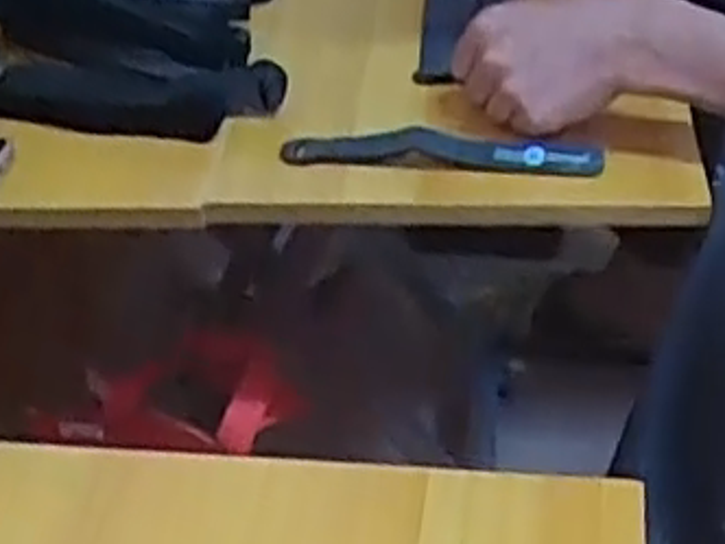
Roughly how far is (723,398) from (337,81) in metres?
0.34

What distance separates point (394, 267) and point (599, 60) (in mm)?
581

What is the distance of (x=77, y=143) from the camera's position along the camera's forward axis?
2.633ft

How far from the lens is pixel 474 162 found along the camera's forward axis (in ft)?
2.47

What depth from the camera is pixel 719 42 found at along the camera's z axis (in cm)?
70.8

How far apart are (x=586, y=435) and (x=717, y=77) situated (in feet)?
1.97

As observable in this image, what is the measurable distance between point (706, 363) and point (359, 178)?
0.779 feet

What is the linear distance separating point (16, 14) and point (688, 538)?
0.57m

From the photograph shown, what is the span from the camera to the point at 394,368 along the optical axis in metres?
1.28

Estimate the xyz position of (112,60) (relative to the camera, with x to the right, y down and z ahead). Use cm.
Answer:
(-16.5, -14.1, 85.4)

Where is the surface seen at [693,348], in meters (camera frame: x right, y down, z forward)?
(0.199, 0.046, 0.736)

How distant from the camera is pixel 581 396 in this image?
127.6 cm

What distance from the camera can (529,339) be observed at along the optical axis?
1.31 metres

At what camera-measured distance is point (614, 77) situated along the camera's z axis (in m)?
0.73

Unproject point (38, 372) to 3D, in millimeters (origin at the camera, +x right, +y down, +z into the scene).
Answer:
(-311, 98, 1232)

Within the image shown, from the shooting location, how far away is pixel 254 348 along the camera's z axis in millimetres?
1082

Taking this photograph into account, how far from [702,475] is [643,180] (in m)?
0.20

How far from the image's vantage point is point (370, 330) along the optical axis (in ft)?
4.20
